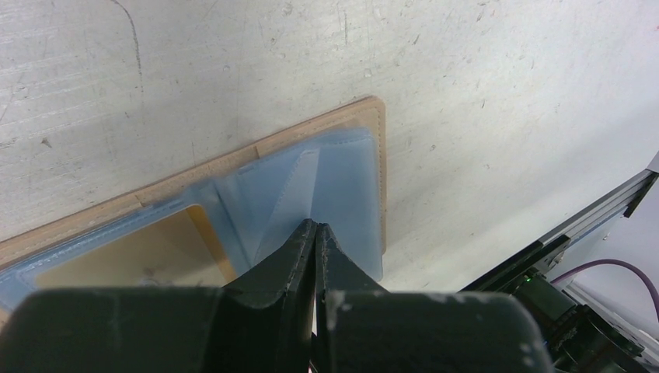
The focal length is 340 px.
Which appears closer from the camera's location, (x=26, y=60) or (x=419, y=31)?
(x=26, y=60)

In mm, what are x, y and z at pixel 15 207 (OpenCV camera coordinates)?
(-91, 5, 97)

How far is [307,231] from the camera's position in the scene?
0.419 ft

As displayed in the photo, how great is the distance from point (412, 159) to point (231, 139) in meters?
0.101

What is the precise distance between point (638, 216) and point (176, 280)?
705 mm

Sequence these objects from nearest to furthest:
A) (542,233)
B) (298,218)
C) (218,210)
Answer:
(218,210) < (298,218) < (542,233)

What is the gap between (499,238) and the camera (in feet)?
1.059

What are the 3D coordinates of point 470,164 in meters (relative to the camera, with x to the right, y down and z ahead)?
(0.092, -0.017, 0.216)

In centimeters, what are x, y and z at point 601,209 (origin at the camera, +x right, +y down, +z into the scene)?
(38.9, 2.6, 47.2)

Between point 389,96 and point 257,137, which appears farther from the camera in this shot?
point 389,96

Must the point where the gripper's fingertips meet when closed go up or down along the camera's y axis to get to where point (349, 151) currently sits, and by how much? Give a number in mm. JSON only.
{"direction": "up", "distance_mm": 35}

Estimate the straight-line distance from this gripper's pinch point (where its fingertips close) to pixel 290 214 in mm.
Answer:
14

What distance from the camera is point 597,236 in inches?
22.04

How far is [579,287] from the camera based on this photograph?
0.647 m

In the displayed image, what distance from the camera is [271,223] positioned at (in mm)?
150

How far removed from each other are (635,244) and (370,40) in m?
0.684

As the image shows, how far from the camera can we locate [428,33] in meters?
0.140

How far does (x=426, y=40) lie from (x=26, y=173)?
148 millimetres

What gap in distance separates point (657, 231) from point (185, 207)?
711mm

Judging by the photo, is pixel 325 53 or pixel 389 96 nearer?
pixel 325 53

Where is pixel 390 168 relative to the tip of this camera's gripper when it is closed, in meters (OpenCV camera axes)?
(0.038, -0.029, 0.028)

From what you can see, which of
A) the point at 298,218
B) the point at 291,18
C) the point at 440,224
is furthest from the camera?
the point at 440,224

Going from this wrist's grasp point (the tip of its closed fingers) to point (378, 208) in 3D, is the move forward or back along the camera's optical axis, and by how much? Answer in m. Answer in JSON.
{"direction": "forward", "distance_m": 0.035}

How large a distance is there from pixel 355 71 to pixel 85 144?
9.5 cm

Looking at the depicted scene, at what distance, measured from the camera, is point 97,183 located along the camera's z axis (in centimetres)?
10.5

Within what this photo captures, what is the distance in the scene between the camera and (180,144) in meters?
0.112

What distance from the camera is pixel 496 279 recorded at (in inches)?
14.93
